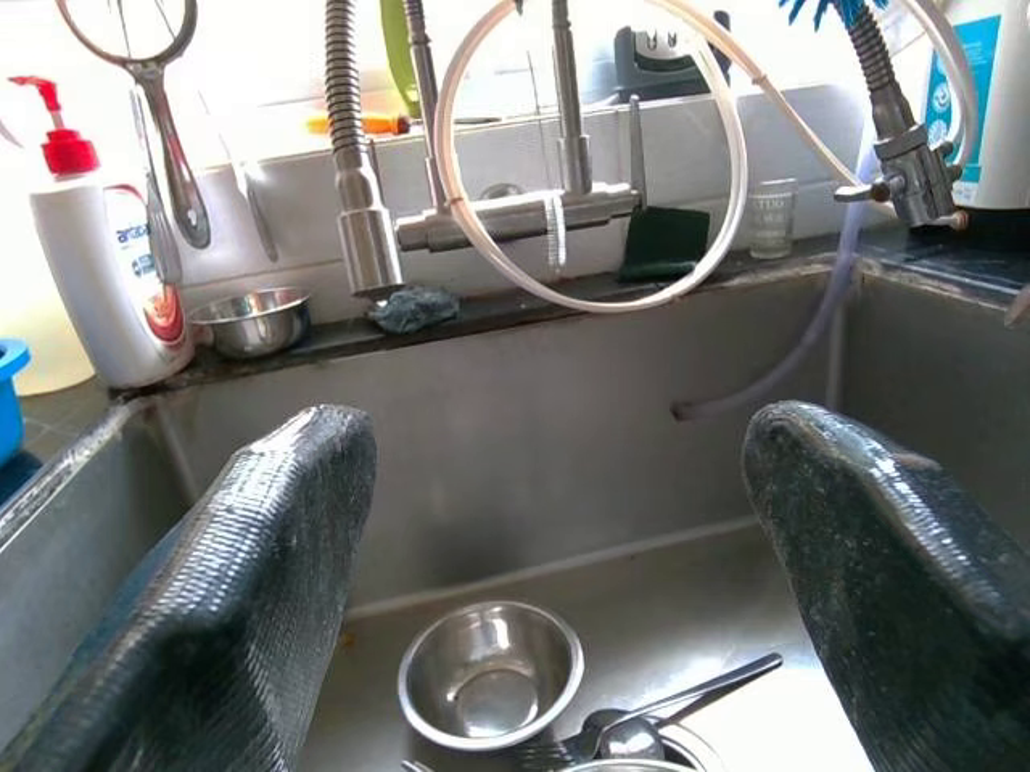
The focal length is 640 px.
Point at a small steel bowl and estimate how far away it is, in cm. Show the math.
Pixel: (263, 322)
Edges: (208, 335), (307, 312)
Apparent size = √((307 − 208)² + (335 − 312)²) = 102 px
True size ≈ 6.8 cm
Distance from the camera = focal length × true size ÷ apparent size = 640 × 6.8 ÷ 102 = 42.7 cm
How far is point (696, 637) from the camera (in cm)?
46.1
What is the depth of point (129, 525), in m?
0.38
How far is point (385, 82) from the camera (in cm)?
48.5
